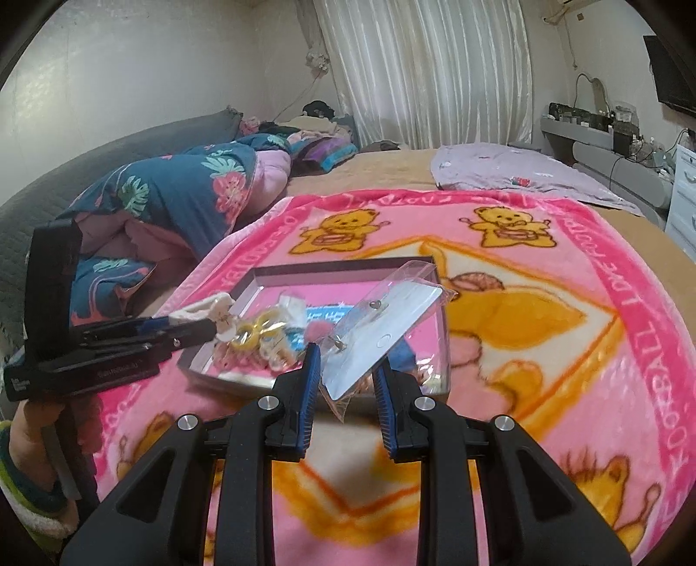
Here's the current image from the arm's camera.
How far does the camera sit from the white earring card at <383, 335> (meters)?
Around 0.117 m
What's the range from the camera to pixel <324, 296> (meters)?
Around 0.398 m
Check which of pixel <197, 229> and pixel <428, 85> is farther from the camera.
Pixel <428, 85>
